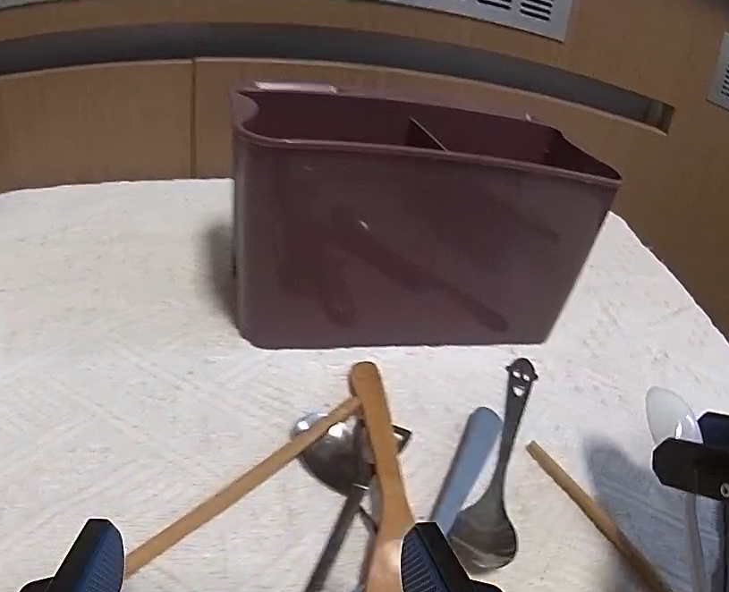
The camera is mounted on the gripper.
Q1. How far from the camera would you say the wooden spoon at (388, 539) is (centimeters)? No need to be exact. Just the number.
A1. 17

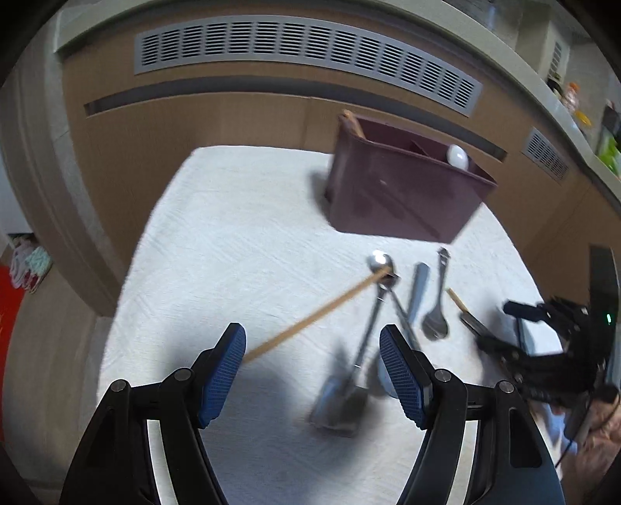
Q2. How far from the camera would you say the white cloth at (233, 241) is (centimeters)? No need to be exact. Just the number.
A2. 21

